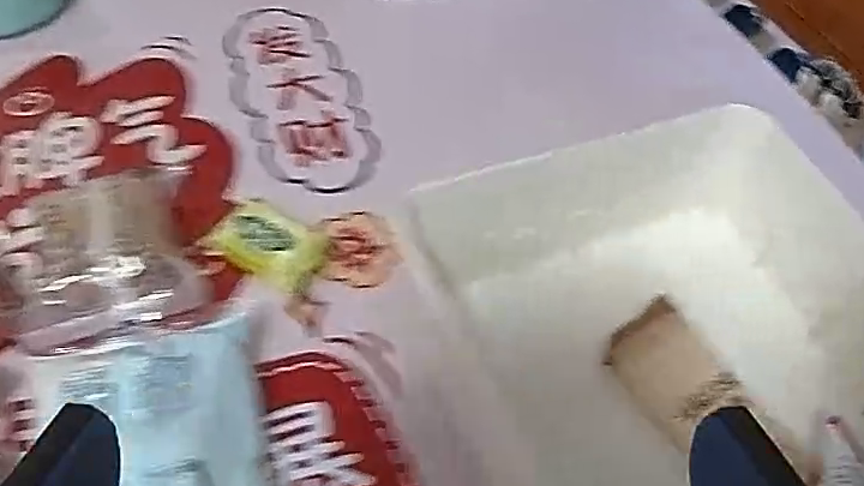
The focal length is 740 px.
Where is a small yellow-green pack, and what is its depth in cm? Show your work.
Position in the image: (270, 239)
Edge pixels: (224, 218), (320, 272)
Apparent span = √((320 - 224)² + (272 - 218)²) = 110 px
Real span ≈ 6.5 cm
Distance from the camera = focal length · real span / apparent span = 740 · 6.5 / 110 = 43.7 cm
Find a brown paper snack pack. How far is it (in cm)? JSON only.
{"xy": [678, 371], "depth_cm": 36.5}
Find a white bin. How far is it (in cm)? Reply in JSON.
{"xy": [594, 167], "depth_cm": 38.3}
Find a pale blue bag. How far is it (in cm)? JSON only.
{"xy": [186, 455], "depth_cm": 30.3}
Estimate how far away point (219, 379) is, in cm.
33.3
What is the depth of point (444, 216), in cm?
36.2
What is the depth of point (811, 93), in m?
1.651
